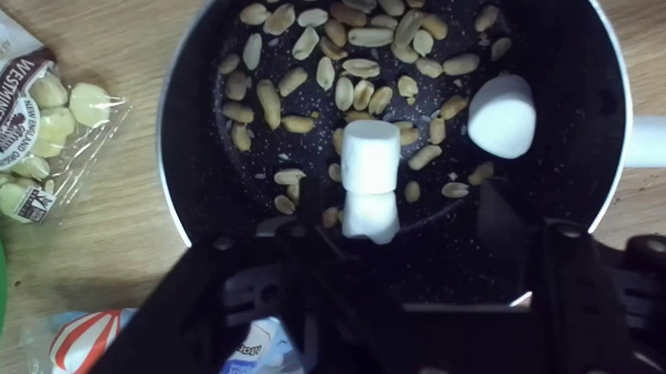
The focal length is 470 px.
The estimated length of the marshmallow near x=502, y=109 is 37mm.
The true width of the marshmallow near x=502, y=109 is 26mm.
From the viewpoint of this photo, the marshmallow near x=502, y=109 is 193mm away.
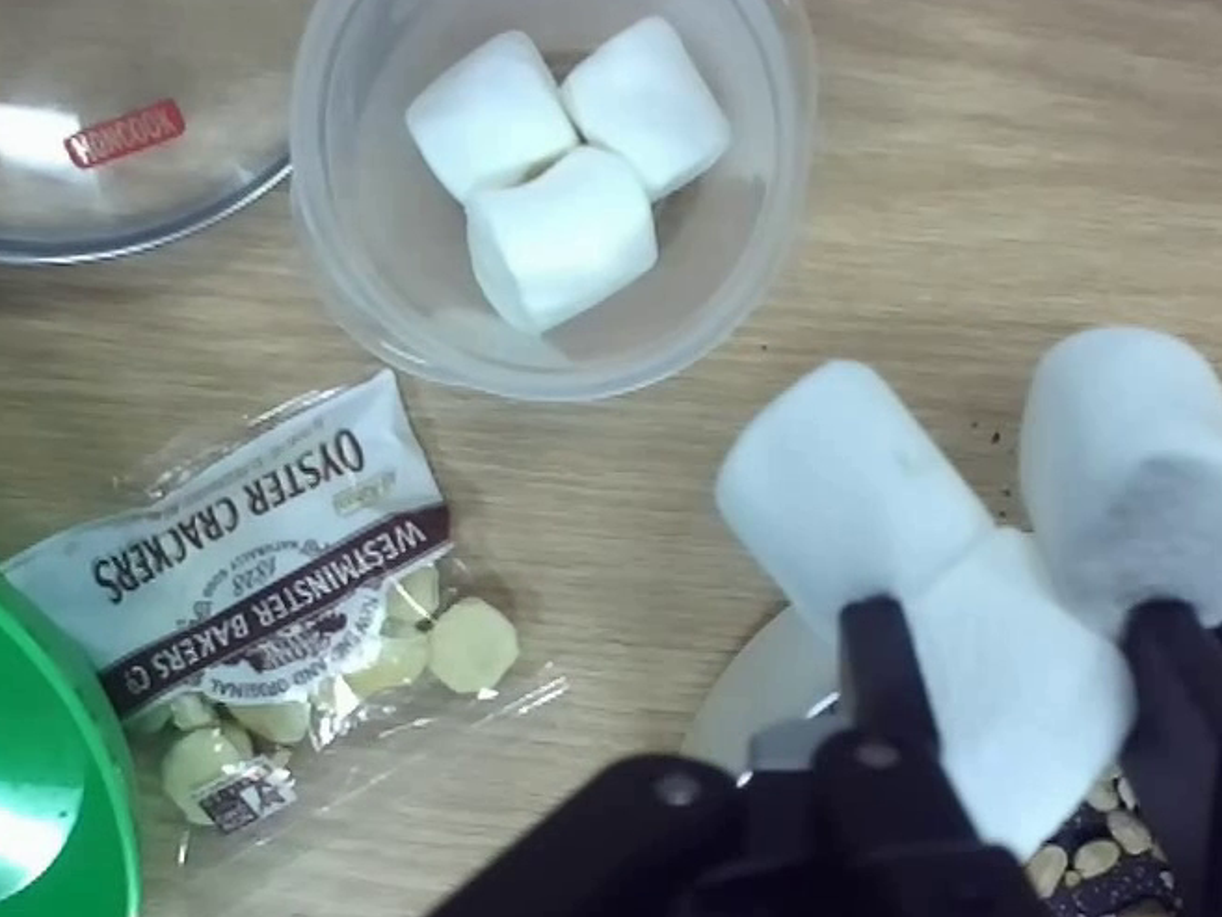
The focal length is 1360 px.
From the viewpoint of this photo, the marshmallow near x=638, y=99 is 246mm away.
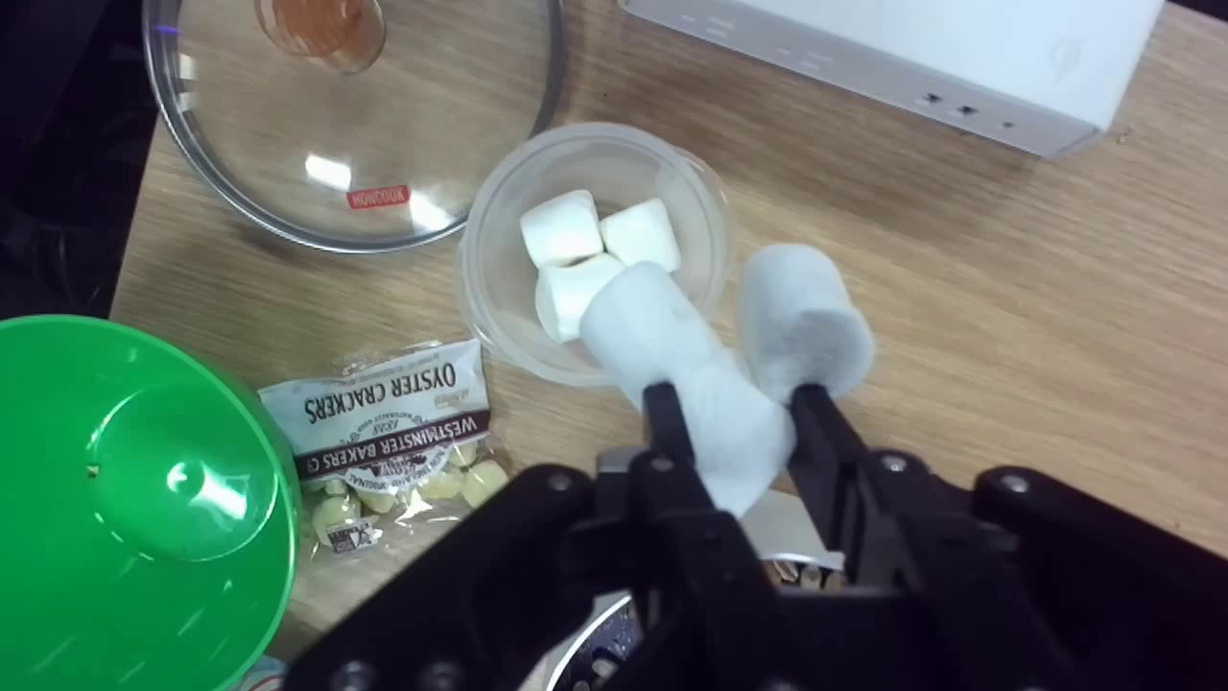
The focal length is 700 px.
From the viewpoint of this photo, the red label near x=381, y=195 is 283mm away.
